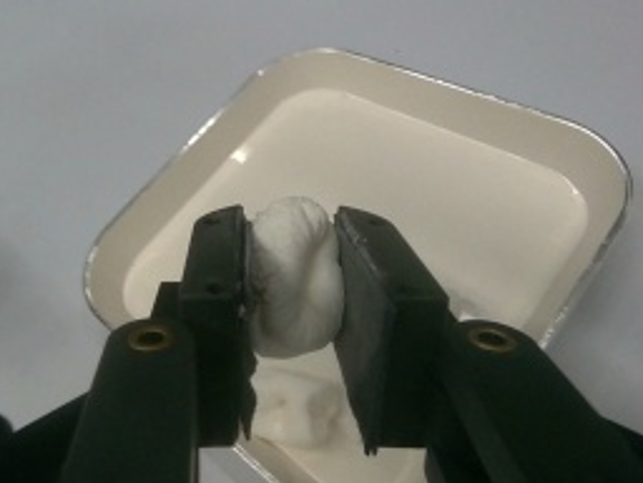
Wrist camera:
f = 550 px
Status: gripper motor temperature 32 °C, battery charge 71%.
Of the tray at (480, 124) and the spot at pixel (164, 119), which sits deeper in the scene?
spot at pixel (164, 119)

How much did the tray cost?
I can't tell from the photo.

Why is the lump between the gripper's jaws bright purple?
It isn't purple; it's white.

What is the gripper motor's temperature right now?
The gripper motor is at 32 °C.

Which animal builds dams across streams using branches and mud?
Beavers build dams across streams using branches and mud.

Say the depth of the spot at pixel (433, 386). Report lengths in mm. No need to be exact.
81

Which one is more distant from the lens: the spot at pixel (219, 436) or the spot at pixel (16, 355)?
spot at pixel (16, 355)

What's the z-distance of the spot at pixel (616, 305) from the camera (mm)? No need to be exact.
180

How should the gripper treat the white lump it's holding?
Grip gently and lower it slowly.

